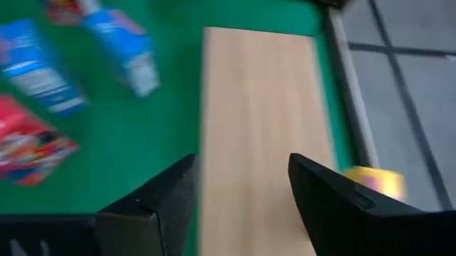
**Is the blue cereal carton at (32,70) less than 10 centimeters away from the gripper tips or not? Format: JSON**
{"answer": false}

